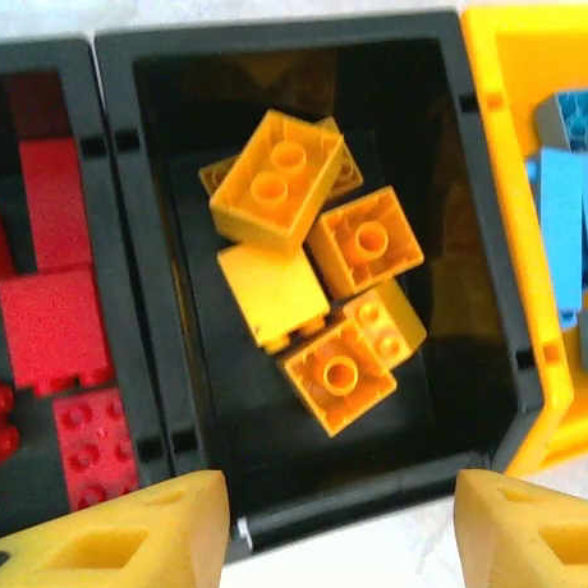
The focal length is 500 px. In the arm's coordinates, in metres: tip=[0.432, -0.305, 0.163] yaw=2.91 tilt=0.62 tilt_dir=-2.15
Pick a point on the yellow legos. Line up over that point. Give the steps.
Yellow legos: at (280, 179)
Where the gripper would land: (266, 424)
Gap right in the image ≈ 0.000 m
Gap up in the image ≈ 0.092 m
Image right, in the arm's axes = (cos(yaw), sin(yaw)) = (cos(2.91), sin(2.91)) = (-0.973, 0.230)
Image up, in the arm's axes = (-sin(yaw), cos(yaw)) = (-0.230, -0.973)
Move = gap right × image right + gap up × image up = 0.000 × (-0.973, 0.230) + 0.092 × (-0.230, -0.973) = (-0.021, -0.090) m
Goal = tip + move = (0.432, -0.305) + (-0.021, -0.090) = (0.411, -0.395) m
Length of the move = √((-0.021)² + (-0.090)²) = 0.092 m
Lined up before moving (within 0.02 m)? 0.092 ≥ 0.02, so no
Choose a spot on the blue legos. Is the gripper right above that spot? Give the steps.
Blue legos: at (575, 214)
Where the gripper would land: (266, 424)
Gap right in the image ≈ 0.117 m
Gap up in the image ≈ 0.084 m
Image right, in the arm's axes = (cos(yaw), sin(yaw)) = (cos(2.91), sin(2.91)) = (-0.973, 0.230)
Image up, in the arm's axes = (-sin(yaw), cos(yaw)) = (-0.230, -0.973)
Move = gap right × image right + gap up × image up = 0.117 × (-0.973, 0.230) + 0.084 × (-0.230, -0.973) = (-0.133, -0.055) m
Goal = tip + move = (0.432, -0.305) + (-0.133, -0.055) = (0.299, -0.360) m
Length of the move = √((-0.133)² + (-0.055)²) = 0.144 m
Lined up (within 0.02 m)? 0.144 ≥ 0.02, so no
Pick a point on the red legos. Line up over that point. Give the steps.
Red legos: at (50, 326)
Where the gripper would land: (266, 424)
Gap right in the image ≈ -0.081 m
Gap up in the image ≈ 0.040 m
Image right, in the arm's axes = (cos(yaw), sin(yaw)) = (cos(2.91), sin(2.91)) = (-0.973, 0.230)
Image up, in the arm's axes = (-sin(yaw), cos(yaw)) = (-0.230, -0.973)
Move = gap right × image right + gap up × image up = -0.081 × (-0.973, 0.230) + 0.040 × (-0.230, -0.973) = (0.070, -0.058) m
Goal = tip + move = (0.432, -0.305) + (0.070, -0.058) = (0.502, -0.363) m
Length of the move = √(0.070² + (-0.058)²) = 0.091 m
Lined up before moving (within 0.02 m)? 0.091 ≥ 0.02, so no
